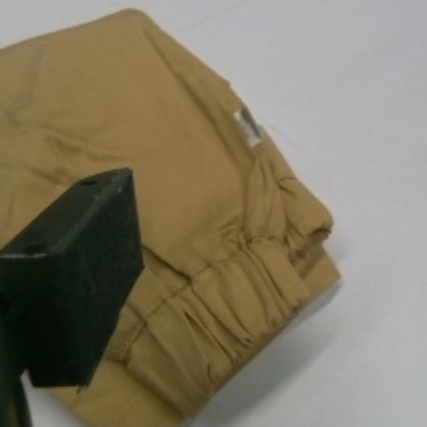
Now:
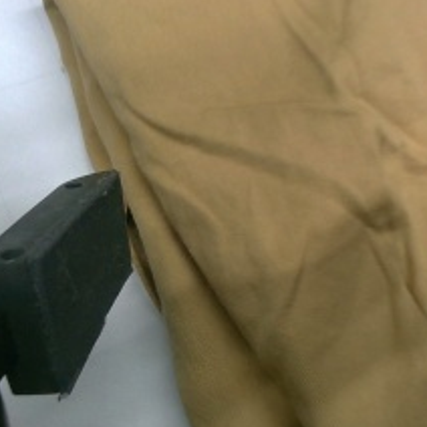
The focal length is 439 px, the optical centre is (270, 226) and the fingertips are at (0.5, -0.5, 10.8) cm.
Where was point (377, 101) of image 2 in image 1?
[57, 128]
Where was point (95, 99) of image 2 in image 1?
out of view
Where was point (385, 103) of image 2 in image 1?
[64, 129]
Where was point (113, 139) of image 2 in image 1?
out of view
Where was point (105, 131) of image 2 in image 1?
out of view
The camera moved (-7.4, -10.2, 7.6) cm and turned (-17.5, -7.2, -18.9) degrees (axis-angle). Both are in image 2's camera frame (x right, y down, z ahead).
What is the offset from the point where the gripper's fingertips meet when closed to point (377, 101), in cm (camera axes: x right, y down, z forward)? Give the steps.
Match in image 1: (57, 128)
Lens distortion: small
Without the rotation = (57, 128) rotated by (17.5, 7.2, 18.9) degrees = (165, -82)
Disparity in x = 165 − 377 = -212 px
Pixels from centre = 165 − 270 = -105 px
Depth = (focal length × move right − pixels from centre × move ahead) / disparity = (439 × (-7.4) − (-105) × 7.6) / (-212) = (-3248.6 − (-798)) / (-212) = -2450.6 / (-212) = 11.6 cm
Right of the camera = (x − centre x) × depth / focal length = (377 − 270) × 11.6 / 439 = 2.8 cm
Down from the camera = (y − centre y) × depth / focal length = (101 − 226) × 11.6 / 439 = -3.3 cm
From the fingertips = (right, down, depth) − fingertips = (2.8, -3.3, 11.6) − (0.5, -0.5, 10.8) = (2.3, -2.8, 0.8) cm
If I closed now, would that point be between the fingertips? no
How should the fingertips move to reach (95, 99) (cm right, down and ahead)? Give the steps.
Match in image 1: out of view, so can't triangulate
Estimated depth ≈ 11.9 cm
Right of the camera = (x − centre x) × depth / focal length = (95 − 270) × 11.9 / 439 = -4.7 cm
Down from the camera = (y − centre y) × depth / focal length = (99 − 226) × 11.9 / 439 = -3.4 cm
From the fingertips = (right, down, depth) − fingertips = (-4.7, -3.4, 11.9) − (0.5, -0.5, 10.8) = (-5.2, -2.9, 1.1) cm
If I closed now, would that point be between the fingertips? no
